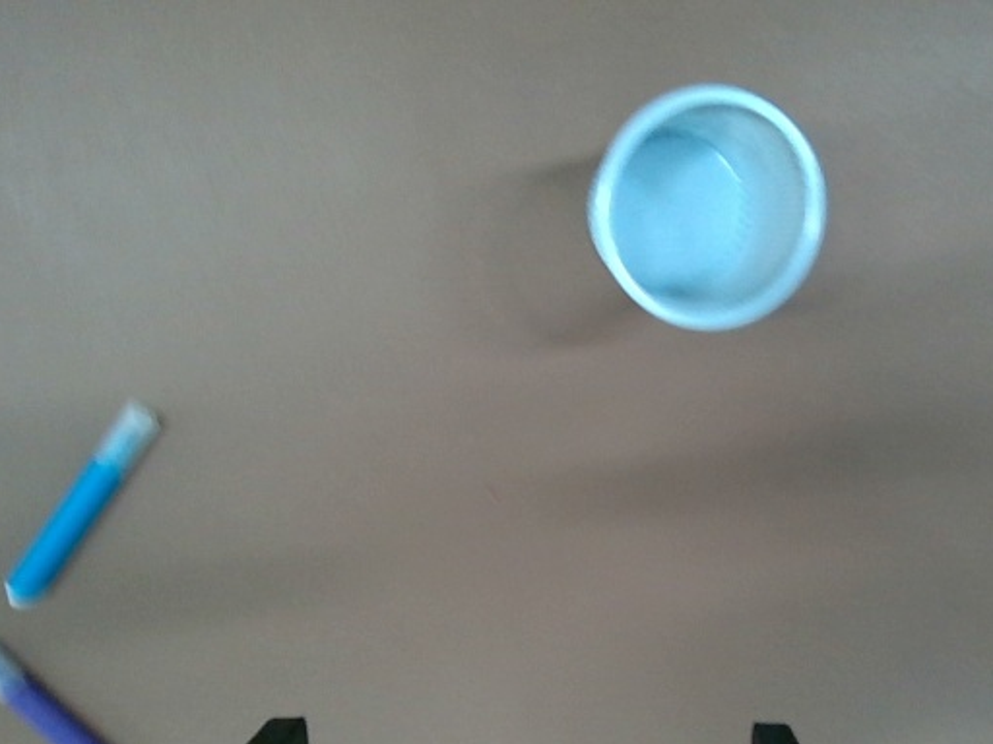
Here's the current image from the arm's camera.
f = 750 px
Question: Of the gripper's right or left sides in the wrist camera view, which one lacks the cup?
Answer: left

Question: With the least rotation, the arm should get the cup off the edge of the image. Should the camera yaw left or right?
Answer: left

